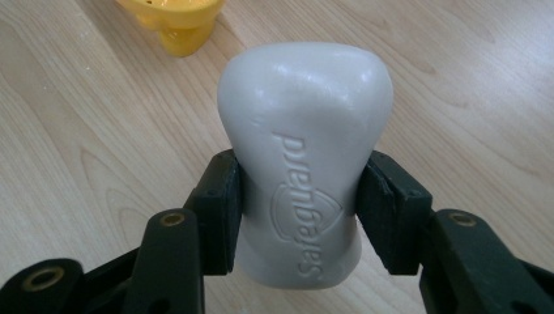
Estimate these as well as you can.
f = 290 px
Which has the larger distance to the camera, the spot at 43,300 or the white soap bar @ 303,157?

The white soap bar @ 303,157

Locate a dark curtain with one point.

Not in frame

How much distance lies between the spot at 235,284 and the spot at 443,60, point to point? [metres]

0.212 m

